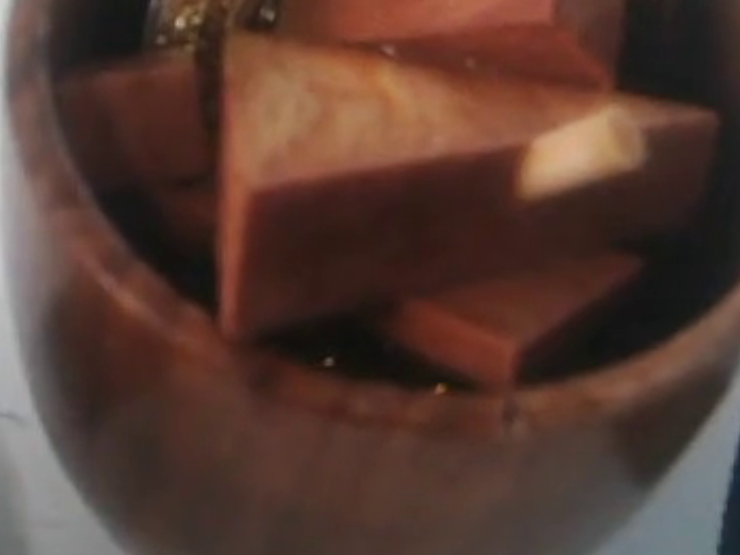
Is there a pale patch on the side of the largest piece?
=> Yes, there is a pale patch on its side, towards the right.
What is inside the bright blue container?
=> The container is brown rather than bright blue, and it holds reddish-brown, block-like pieces.
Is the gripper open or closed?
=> Can't tell, no gripper visible.
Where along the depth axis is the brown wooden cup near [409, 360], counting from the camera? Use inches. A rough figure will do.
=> 3 inches
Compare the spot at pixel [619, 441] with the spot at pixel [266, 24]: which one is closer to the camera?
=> the spot at pixel [619, 441]
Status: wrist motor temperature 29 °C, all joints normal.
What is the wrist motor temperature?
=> The wrist motor temperature is 29 °C.
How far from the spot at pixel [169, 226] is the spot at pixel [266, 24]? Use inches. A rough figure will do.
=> 1 inch
